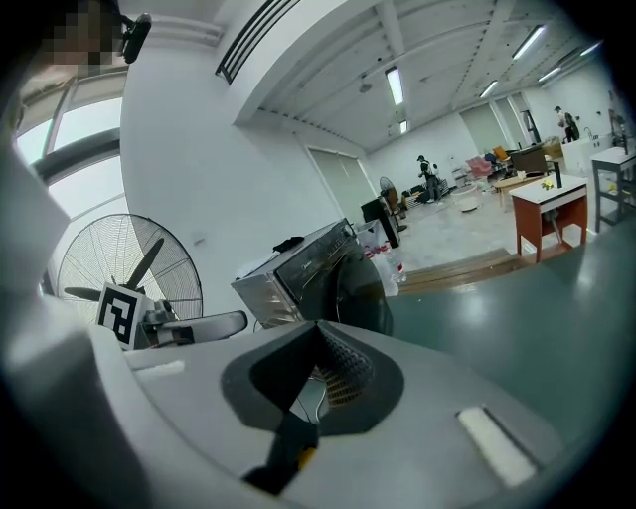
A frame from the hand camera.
Q1. Quick one: pixel (258, 126) nearer the lens than pixel (184, 203)? Format: JSON
A1. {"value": false}

Q2. pixel (455, 275) further than 67 centimetres from cam
Format: JSON
A2. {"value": true}

Q3. Find the distance between pixel (382, 206) and the camera. Measure in centimetres. Format: JSON
A3. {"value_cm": 272}

